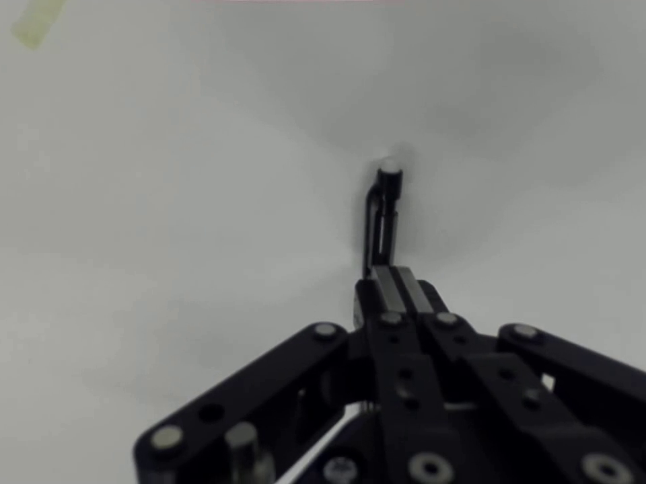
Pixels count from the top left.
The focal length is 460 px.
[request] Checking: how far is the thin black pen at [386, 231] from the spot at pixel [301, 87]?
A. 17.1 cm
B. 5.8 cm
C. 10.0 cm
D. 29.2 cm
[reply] B
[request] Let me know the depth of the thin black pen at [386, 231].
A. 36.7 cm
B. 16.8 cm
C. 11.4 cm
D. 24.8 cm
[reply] B
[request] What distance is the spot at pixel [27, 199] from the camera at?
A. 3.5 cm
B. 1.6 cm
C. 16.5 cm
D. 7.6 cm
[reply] C
